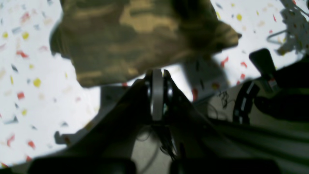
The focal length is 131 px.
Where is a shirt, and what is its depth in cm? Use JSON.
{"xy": [135, 36], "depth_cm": 19.6}
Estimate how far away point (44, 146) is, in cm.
16.7
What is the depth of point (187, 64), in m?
0.20
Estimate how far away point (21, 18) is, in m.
0.18
